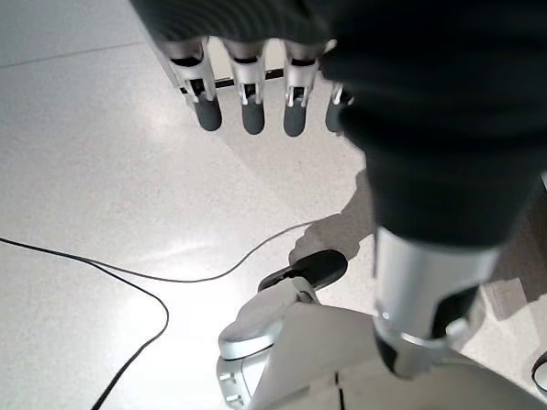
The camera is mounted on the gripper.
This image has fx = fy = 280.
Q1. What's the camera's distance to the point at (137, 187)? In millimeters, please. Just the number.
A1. 685

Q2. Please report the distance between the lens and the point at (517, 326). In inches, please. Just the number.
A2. 22

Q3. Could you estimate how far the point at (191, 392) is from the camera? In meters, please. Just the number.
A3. 0.55

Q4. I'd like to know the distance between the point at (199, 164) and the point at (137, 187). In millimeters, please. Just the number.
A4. 158

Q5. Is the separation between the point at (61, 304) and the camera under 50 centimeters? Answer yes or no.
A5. no

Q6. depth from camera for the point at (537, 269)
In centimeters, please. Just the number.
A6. 59

